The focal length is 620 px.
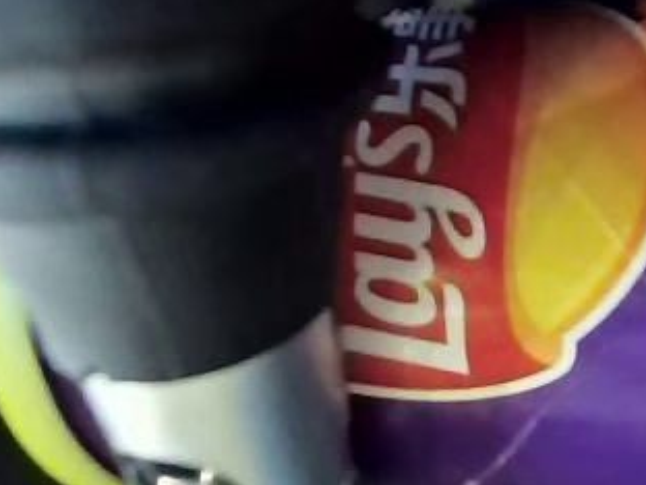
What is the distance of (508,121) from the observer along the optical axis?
0.08 meters

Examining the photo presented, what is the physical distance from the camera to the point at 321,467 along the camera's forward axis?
7.3 cm

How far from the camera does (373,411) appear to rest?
80 mm

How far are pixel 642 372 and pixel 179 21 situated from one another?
0.06 metres

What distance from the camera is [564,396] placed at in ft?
0.24

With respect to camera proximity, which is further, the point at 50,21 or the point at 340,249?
the point at 340,249

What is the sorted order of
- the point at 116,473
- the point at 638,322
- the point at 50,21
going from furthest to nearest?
the point at 116,473 → the point at 638,322 → the point at 50,21

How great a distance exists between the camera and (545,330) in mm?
72

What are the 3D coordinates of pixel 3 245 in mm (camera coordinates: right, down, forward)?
(-27, 0, 58)

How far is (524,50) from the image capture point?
0.08 metres

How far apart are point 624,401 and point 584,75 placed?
1.58 inches

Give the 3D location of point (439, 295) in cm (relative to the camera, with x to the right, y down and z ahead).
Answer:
(1.4, 0.6, 7.5)

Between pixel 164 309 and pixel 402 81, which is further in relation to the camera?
pixel 402 81

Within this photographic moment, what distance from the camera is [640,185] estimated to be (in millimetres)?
69

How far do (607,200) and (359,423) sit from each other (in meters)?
0.04

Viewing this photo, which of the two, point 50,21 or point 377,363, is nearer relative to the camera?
point 50,21

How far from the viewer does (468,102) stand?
7.7 cm

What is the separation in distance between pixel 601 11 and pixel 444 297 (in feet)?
0.14

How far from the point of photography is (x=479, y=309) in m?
0.07

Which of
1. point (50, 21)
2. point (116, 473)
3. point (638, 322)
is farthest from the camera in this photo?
point (116, 473)

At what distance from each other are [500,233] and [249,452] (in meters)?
0.04

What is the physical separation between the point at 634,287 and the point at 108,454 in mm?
77

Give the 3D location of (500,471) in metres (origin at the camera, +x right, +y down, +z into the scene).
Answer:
(0.023, 0.029, 0.079)
